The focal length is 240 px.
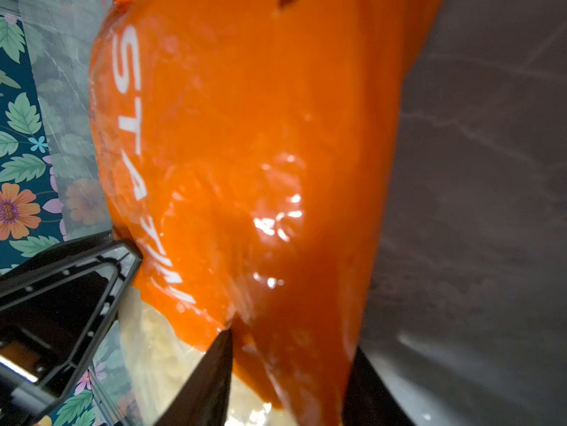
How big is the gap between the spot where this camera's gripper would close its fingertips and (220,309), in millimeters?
27

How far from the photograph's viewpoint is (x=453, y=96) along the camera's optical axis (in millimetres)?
71

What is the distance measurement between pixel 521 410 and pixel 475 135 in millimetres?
77

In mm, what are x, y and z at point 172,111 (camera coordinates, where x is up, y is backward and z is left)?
(30, -74, 35)

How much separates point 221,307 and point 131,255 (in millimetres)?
87

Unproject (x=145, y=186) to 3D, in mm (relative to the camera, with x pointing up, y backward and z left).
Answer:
(10, -97, 57)

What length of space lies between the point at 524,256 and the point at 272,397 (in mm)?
89

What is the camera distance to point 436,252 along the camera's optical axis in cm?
8.0

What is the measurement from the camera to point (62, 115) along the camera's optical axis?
0.360 meters

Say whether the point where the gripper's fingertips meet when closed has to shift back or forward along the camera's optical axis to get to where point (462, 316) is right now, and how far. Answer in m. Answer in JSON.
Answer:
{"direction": "back", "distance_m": 0.017}

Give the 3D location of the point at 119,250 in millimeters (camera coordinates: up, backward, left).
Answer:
(-22, -148, 104)

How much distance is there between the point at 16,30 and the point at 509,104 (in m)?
0.821

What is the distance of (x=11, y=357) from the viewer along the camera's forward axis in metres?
0.120

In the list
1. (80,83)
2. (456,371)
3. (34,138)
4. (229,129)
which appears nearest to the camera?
(229,129)

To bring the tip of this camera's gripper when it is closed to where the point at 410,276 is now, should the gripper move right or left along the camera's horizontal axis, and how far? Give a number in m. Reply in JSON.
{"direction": "right", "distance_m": 0.047}

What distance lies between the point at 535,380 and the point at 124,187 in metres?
0.166

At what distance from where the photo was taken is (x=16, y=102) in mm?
478

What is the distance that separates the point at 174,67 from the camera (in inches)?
2.71

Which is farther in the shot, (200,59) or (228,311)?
(228,311)

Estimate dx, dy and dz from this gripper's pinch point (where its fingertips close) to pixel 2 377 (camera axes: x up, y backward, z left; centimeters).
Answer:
(-2.9, -2.2, 14.0)

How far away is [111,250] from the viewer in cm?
14.7

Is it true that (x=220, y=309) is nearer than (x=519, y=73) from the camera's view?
No

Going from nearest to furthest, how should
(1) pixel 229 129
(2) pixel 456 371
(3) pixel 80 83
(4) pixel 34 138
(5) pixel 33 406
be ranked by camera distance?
1. (1) pixel 229 129
2. (2) pixel 456 371
3. (5) pixel 33 406
4. (3) pixel 80 83
5. (4) pixel 34 138

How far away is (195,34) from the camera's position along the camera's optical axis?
6.1 centimetres

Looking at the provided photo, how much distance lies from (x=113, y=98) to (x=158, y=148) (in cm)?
3.5

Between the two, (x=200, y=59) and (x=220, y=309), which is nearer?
(x=200, y=59)

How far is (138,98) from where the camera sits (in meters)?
0.084
